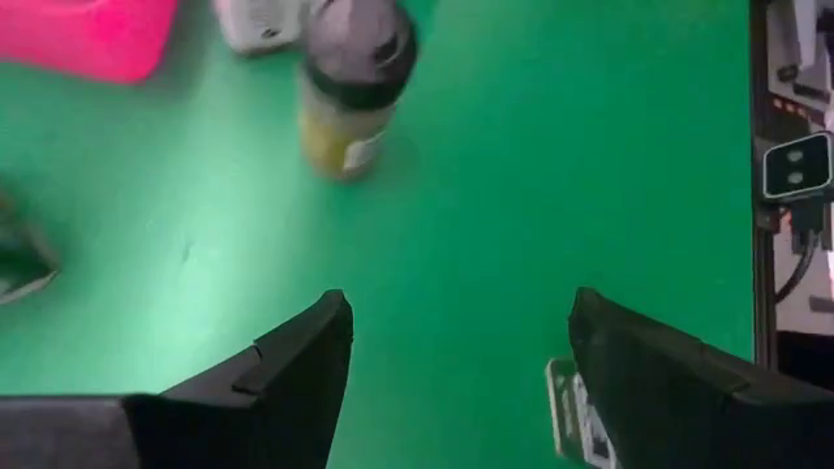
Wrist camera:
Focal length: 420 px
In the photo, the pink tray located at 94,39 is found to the left of the gripper.
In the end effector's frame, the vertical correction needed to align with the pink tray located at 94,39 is 7.4 cm up.
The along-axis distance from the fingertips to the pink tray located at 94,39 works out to 10.1 cm.
